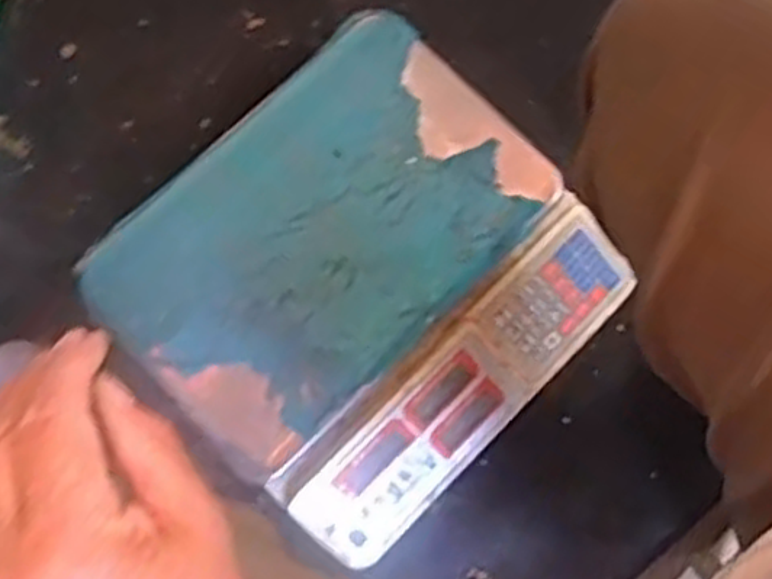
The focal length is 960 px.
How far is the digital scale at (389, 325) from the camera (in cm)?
78.6
